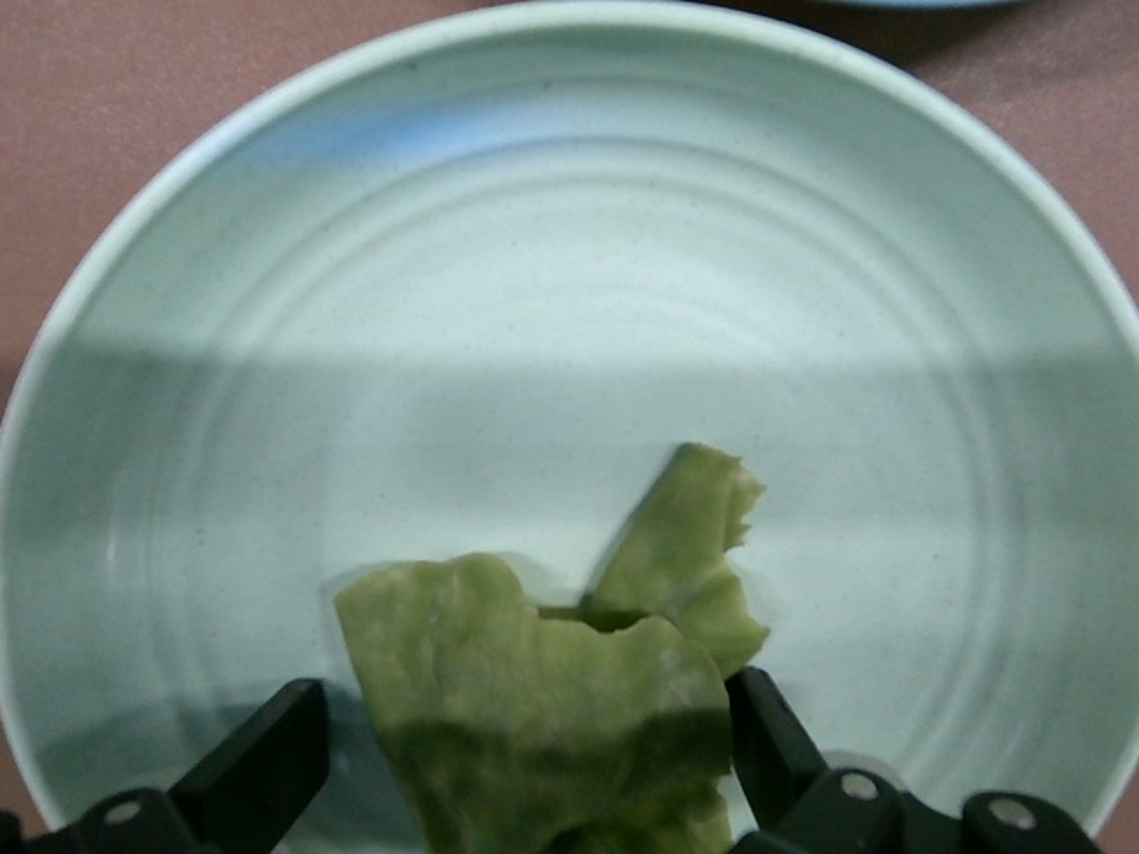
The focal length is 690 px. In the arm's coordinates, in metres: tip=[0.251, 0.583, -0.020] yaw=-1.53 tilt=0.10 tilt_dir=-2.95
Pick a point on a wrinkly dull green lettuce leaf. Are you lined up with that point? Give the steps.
Wrinkly dull green lettuce leaf: pixel (527, 728)
Spot straight below the gripper: (528, 680)
Error right in the image ≈ 0.003 m
Error up in the image ≈ 0.017 m (measured in the arm's xy plane; from this camera angle, the point appears below the landing spot)
Image right, in the arm's axes = (cos(yaw), sin(yaw)) = (cos(-1.53), sin(-1.53)) = (0.041, -0.999)
Image up, in the arm's axes = (-sin(yaw), cos(yaw)) = (0.999, 0.041)
Move = error right × image right + error up × image up = 0.003 × (0.041, -0.999) + 0.017 × (0.999, 0.041) = (0.017, -0.002) m
Goal = tip + move = (0.251, 0.583) + (0.017, -0.002) = (0.268, 0.581) m
Length of the move = √(0.017² + (-0.002)²) = 0.017 m
Lined up (within 0.02 m)? 0.017 < 0.02, so yes
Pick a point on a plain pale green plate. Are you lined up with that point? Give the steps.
Plain pale green plate: pixel (524, 248)
Spot straight below the gripper: (528, 680)
Error right in the image ≈ 0.003 m
Error up in the image ≈ 0.099 m
Image right, in the arm's axes = (cos(yaw), sin(yaw)) = (cos(-1.53), sin(-1.53)) = (0.041, -0.999)
Image up, in the arm's axes = (-sin(yaw), cos(yaw)) = (0.999, 0.041)
Move = error right × image right + error up × image up = 0.003 × (0.041, -0.999) + 0.099 × (0.999, 0.041) = (0.099, 0.001) m
Goal = tip + move = (0.251, 0.583) + (0.099, 0.001) = (0.350, 0.584) m
Length of the move = √(0.099² + 0.001²) = 0.099 m
Lined up (within 0.02 m)? 0.099 ≥ 0.02, so no
